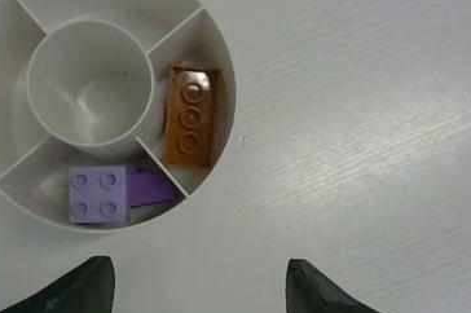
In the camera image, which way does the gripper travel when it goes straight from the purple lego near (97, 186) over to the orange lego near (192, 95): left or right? right
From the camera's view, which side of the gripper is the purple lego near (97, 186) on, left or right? left
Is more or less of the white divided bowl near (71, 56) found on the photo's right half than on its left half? less
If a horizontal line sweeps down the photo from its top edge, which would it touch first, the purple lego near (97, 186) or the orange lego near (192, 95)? the orange lego
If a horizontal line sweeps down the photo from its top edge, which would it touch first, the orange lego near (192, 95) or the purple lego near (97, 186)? the orange lego
